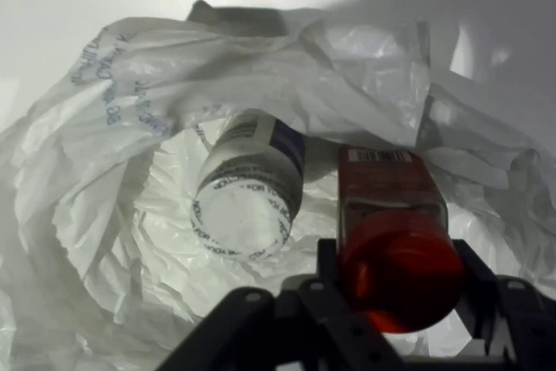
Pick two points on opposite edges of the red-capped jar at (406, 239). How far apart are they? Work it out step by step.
Actual span ≈ 4.0 cm
Opposite edges: (337, 239), (450, 239)
Span in the image = 450 − 337 = 113 px
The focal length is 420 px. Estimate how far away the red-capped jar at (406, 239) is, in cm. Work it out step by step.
Depth = focal length × actual span / span in the image = 420 × 4.0 / 113 = 14.9 cm
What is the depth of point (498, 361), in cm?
9.8
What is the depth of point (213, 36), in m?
0.150
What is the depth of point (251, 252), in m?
0.173
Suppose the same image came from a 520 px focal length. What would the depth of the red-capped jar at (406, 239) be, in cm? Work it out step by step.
Depth = focal length × actual span / span in the image = 520 × 4.0 / 113 = 18.4 cm
